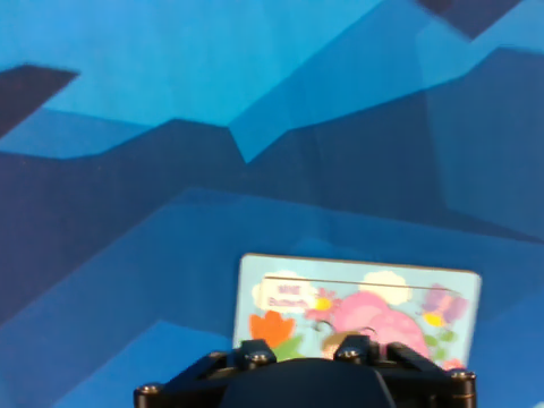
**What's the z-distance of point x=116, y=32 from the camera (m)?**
Roughly 0.285 m from the viewpoint.

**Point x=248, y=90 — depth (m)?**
It's roughly 0.289 m from the lens.

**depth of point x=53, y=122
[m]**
About 0.296 m.

